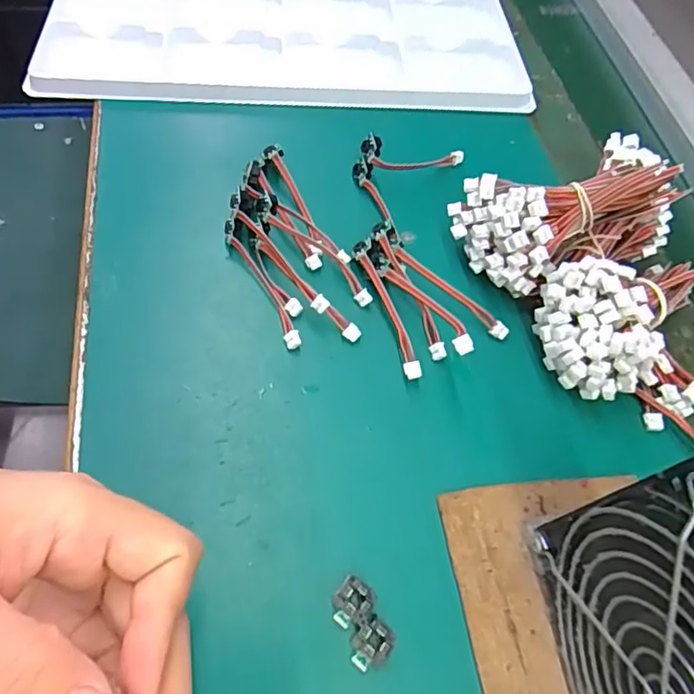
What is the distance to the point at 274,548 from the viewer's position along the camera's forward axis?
0.259 metres

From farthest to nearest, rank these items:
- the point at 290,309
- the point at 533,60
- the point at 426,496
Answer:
the point at 533,60 > the point at 290,309 > the point at 426,496

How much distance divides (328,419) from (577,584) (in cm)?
12.0

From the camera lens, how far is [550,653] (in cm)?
25.9

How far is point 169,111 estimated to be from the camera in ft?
1.239

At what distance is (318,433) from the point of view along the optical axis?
0.933 feet

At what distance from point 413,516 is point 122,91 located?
0.324m

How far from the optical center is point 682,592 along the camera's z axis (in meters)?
0.184

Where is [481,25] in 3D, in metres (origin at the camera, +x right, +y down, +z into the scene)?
(0.108, -0.261, 0.450)

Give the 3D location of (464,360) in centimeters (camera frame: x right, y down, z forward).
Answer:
(6.1, 0.6, 31.7)

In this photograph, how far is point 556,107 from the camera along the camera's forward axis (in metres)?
0.426

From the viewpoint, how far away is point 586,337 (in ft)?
0.957

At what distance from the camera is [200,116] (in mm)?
381

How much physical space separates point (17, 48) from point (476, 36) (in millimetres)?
740

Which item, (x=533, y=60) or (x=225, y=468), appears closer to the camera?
(x=225, y=468)

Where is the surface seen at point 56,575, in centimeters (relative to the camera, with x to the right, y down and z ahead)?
(-8.2, 6.3, 16.0)

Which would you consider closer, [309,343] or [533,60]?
[309,343]

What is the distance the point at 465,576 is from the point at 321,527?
0.212ft

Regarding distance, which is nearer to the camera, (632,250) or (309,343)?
(309,343)

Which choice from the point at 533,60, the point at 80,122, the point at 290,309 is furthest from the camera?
the point at 80,122

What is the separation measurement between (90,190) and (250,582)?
241mm

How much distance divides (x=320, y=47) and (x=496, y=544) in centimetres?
36.2

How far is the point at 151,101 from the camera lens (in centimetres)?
37.2
